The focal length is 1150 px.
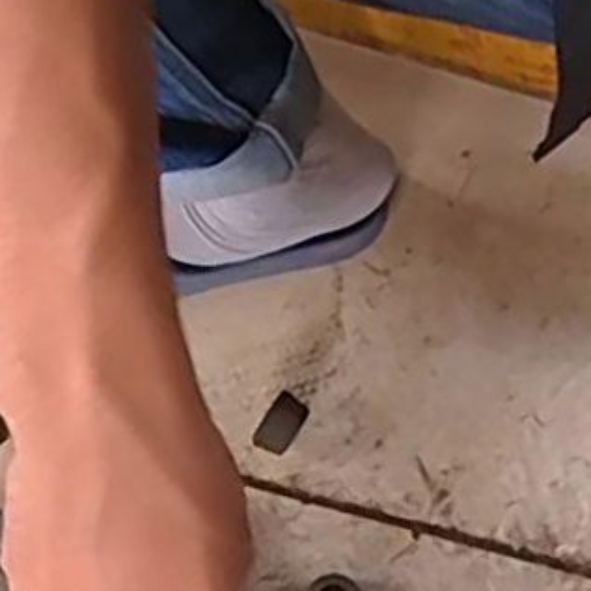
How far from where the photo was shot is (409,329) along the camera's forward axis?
2.244ft

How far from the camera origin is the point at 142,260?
298 millimetres

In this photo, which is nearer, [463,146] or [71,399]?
[71,399]

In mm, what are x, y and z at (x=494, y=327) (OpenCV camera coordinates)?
(119, 19, 683)

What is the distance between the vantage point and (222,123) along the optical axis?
532mm

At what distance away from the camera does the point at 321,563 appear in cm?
63.8

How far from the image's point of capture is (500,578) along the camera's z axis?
24.77 inches

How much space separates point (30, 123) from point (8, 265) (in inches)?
1.46

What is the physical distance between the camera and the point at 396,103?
743 mm

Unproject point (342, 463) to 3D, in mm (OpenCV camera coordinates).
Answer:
(27, 96, 658)

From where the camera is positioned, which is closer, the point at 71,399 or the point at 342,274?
the point at 71,399

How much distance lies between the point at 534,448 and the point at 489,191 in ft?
0.54

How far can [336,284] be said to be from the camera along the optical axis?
2.285ft

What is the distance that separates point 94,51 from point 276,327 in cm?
41.7

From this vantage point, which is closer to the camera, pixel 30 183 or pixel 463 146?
pixel 30 183

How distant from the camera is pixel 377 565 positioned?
0.64 metres

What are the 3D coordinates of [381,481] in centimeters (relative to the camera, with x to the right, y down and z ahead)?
(4.9, 10.6, 65.3)

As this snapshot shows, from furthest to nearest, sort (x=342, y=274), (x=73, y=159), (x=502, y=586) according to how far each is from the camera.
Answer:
(x=342, y=274) → (x=502, y=586) → (x=73, y=159)

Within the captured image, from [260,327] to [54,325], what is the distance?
0.41 meters

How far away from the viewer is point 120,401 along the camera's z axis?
30.0 cm

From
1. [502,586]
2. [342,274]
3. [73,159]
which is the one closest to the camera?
[73,159]

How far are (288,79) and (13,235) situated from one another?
265mm

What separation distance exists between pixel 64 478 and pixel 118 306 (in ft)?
0.17
